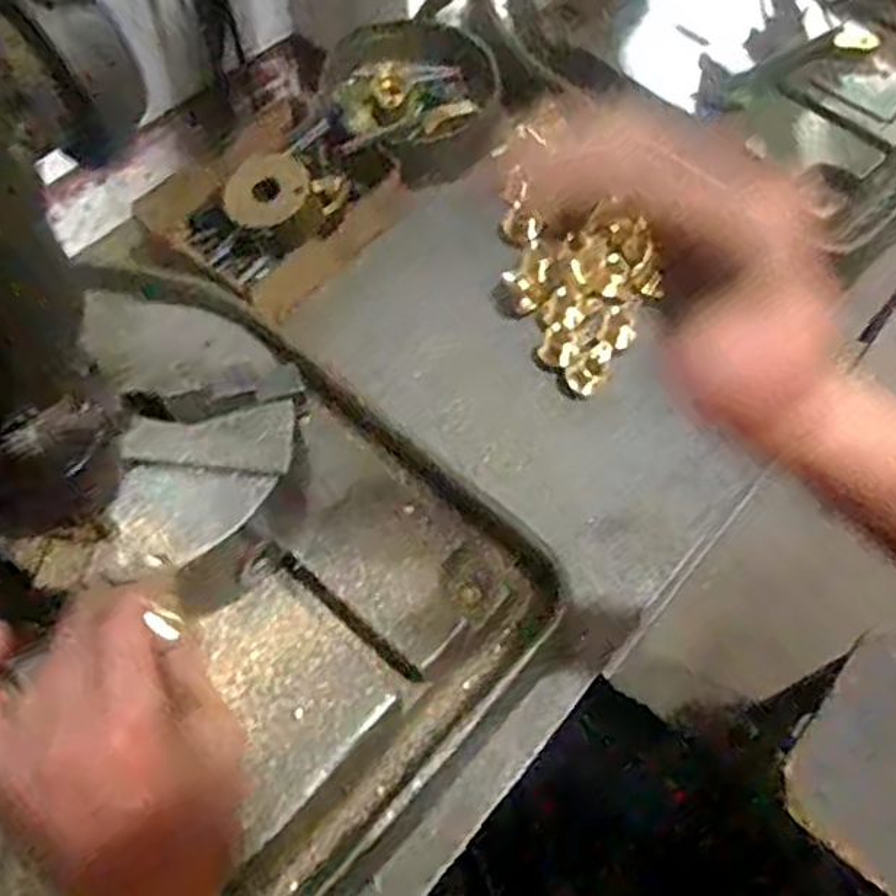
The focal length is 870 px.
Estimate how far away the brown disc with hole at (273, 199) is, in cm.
66.1
